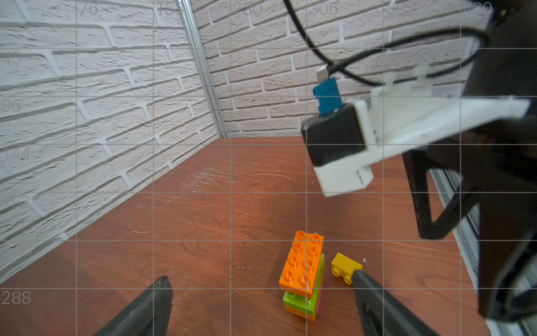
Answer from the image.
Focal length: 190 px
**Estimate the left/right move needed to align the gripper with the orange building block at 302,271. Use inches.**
1.5 to the right

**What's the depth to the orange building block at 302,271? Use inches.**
7.3

